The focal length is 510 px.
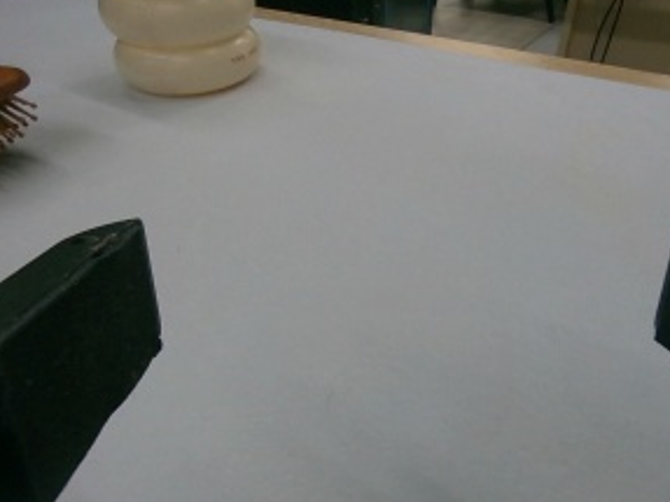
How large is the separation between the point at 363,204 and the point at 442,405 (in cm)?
11.6

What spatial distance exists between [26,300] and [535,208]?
218 mm

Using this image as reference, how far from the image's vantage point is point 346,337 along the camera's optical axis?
180mm

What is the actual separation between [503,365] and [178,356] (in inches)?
4.32

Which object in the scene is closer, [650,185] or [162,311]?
[162,311]

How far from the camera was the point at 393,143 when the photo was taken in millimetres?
294

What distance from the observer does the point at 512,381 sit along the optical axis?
16.0cm

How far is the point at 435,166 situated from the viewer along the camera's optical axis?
10.68 inches

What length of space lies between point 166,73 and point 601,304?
0.987 ft

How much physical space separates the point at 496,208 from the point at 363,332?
0.100 m

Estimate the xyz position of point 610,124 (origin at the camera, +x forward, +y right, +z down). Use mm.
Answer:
(303, 172, -79)

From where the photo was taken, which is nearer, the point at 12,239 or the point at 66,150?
the point at 12,239

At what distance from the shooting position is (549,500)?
13.0cm

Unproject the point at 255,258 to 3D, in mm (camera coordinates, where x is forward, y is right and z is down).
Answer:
(218, -33, 3)

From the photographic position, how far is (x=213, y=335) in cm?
18.5

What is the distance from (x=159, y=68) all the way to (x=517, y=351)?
295 mm

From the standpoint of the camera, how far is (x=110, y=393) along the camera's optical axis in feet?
0.260

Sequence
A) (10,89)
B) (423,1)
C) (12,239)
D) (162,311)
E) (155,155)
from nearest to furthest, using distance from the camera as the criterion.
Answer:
(162,311), (12,239), (10,89), (155,155), (423,1)

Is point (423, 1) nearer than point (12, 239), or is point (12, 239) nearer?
point (12, 239)

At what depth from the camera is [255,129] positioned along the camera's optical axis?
316 millimetres

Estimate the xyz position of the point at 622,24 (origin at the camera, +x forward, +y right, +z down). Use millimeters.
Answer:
(1301, 774, -611)

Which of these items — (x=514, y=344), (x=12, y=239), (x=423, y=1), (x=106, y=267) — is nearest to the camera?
(x=106, y=267)

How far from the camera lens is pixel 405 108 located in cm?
33.4
